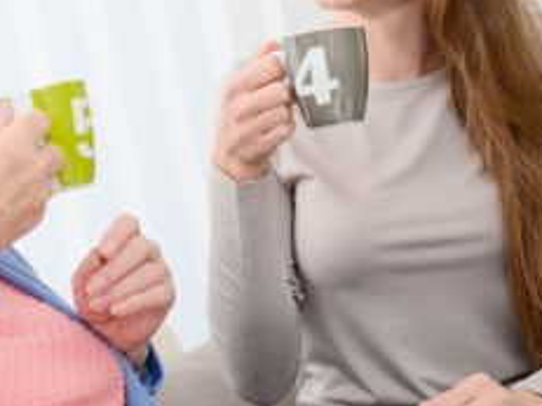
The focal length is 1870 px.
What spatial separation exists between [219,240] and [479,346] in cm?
34

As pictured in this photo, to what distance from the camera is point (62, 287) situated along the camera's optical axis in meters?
3.10

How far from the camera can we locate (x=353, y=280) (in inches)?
83.7

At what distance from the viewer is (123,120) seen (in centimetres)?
333

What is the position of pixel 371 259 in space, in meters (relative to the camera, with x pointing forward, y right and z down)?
(2.12, 0.11, 0.06)

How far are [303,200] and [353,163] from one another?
73mm

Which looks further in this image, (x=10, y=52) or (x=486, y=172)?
(x=10, y=52)

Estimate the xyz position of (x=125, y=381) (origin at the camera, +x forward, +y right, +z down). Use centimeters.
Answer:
(189, -15, 18)

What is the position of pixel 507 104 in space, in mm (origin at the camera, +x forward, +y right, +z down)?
(2175, 276, -115)

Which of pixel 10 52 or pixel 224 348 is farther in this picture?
pixel 10 52

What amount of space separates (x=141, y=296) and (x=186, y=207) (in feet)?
5.20

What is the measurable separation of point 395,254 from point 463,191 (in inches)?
4.5

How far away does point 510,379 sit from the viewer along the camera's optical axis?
85.4 inches

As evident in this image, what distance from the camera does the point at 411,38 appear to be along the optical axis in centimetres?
226

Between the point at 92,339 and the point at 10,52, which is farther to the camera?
the point at 10,52

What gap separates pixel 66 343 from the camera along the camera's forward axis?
1.82 m

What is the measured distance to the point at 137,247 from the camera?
6.16 feet

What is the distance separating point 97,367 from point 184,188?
161 cm

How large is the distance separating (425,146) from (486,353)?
25 cm

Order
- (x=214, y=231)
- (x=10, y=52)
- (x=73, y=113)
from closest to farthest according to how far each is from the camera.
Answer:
(x=73, y=113), (x=214, y=231), (x=10, y=52)

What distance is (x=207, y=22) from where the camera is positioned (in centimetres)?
355

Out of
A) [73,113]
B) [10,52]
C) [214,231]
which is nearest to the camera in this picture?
[73,113]

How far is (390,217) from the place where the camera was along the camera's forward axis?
2.13 metres
